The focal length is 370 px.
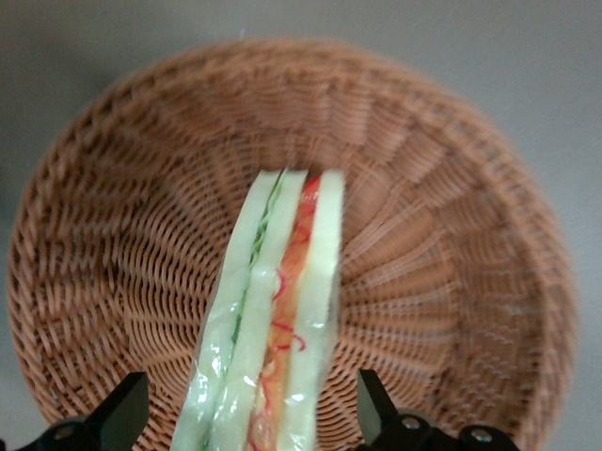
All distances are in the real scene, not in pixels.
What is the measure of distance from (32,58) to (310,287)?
8.81 inches

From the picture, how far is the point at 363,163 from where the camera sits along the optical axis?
0.653ft

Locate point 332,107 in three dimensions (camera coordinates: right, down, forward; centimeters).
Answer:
(1.4, -5.9, 17.5)

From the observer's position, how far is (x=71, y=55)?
22.0 centimetres

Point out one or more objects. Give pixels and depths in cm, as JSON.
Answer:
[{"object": "basket", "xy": [451, 281], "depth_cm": 20.8}]

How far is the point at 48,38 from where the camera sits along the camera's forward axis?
8.63 inches

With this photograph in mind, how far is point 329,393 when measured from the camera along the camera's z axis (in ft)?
0.764

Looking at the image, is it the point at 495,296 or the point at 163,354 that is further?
the point at 163,354

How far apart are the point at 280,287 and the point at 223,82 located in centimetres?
9.7

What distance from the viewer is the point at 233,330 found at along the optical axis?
14.6 centimetres

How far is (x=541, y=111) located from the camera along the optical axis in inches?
7.85

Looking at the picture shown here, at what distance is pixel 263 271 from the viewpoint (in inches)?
6.06

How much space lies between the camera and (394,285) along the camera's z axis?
21.3 cm

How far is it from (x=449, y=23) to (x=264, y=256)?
0.526ft

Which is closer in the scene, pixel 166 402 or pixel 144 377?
pixel 144 377

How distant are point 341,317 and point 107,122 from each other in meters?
0.163

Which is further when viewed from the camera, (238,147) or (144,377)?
(238,147)

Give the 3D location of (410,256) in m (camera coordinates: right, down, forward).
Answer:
(0.061, 0.015, 0.208)
